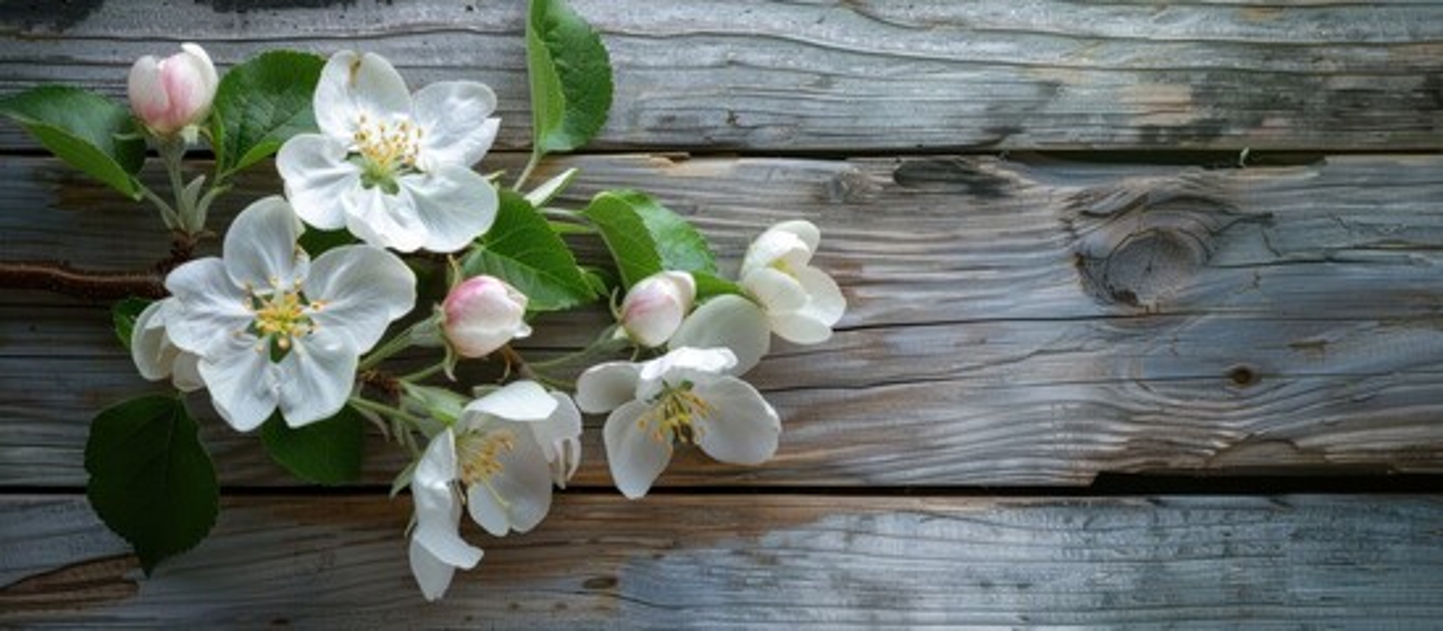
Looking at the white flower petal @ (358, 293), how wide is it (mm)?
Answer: ~19 millimeters
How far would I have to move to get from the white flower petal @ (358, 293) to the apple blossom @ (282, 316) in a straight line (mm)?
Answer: ~14 millimeters
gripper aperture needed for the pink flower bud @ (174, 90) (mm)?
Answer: ~17 millimeters
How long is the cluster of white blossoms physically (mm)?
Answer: ~133 millimeters
